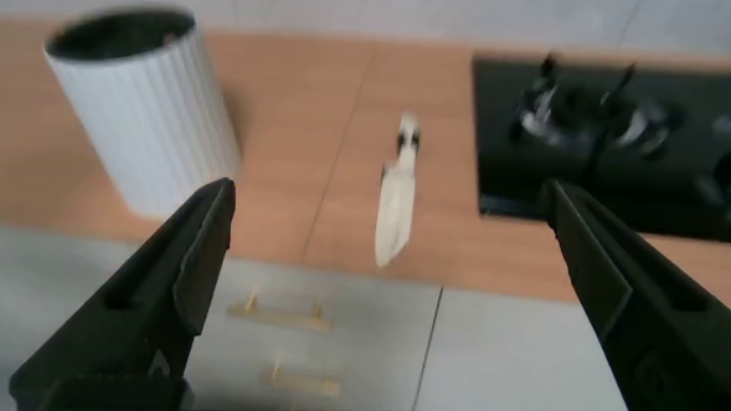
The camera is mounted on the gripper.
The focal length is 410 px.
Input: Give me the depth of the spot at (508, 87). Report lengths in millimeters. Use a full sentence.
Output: The spot at (508, 87) has a depth from the camera of 695 millimeters.
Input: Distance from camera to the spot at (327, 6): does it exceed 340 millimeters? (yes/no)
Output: yes
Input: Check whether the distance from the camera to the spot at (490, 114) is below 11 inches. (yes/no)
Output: no
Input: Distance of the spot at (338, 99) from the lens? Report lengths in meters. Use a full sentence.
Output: The spot at (338, 99) has a depth from the camera of 0.677 meters.
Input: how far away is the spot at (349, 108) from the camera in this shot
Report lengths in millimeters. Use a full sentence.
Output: The estimated depth of the spot at (349, 108) from the camera is 656 millimeters.
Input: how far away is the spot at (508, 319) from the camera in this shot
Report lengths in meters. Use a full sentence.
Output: From the viewpoint of this photo, the spot at (508, 319) is 0.472 meters away.
